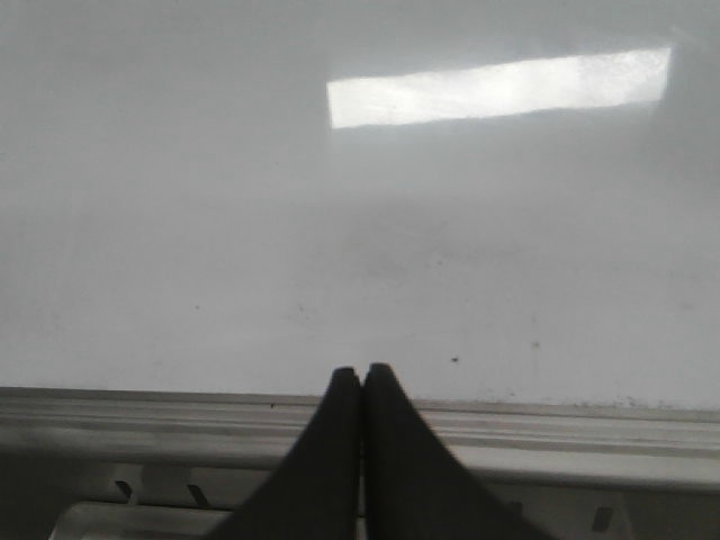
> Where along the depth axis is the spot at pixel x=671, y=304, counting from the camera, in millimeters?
approximately 210 mm
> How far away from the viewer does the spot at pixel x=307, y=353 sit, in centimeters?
approximately 21.7 cm
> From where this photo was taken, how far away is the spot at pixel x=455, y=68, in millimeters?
approximately 255 mm
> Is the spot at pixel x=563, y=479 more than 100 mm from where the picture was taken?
yes
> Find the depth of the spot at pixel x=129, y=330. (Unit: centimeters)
approximately 22.7 cm
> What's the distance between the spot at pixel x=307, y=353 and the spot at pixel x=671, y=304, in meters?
approximately 0.140 m
